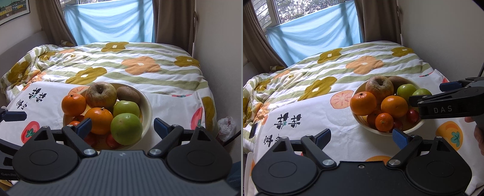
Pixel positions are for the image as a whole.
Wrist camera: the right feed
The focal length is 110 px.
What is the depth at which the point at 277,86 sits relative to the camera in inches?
34.07

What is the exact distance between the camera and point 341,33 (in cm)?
128.1

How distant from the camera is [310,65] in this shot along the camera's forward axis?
3.314 ft

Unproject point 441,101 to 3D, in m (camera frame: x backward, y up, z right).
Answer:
(-0.098, 0.004, 0.086)

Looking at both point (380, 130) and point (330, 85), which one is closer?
point (380, 130)

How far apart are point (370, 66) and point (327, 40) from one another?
37.12 inches

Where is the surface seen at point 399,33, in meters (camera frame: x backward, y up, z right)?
(-1.162, 0.906, 0.478)

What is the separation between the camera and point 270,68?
124.1 cm

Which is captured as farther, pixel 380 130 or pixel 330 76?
pixel 330 76

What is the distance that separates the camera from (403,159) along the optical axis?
65 mm

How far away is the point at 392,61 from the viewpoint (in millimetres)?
811

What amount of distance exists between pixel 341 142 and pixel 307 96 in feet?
1.806

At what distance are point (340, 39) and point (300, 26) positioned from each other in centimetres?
60.5

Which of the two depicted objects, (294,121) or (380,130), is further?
(294,121)

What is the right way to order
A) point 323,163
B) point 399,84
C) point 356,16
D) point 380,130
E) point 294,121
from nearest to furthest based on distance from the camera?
1. point 323,163
2. point 380,130
3. point 399,84
4. point 294,121
5. point 356,16

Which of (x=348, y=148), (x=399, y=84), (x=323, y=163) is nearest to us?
(x=323, y=163)

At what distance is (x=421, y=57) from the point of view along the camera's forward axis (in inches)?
39.00

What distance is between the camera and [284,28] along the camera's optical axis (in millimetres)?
989

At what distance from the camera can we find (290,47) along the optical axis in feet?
3.974

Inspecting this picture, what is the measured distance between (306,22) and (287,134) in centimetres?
148.3

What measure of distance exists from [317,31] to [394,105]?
1.515m

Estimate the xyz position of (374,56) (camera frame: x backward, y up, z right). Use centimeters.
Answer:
(-90.0, 41.1, 11.3)

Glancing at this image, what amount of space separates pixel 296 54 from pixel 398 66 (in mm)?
1406
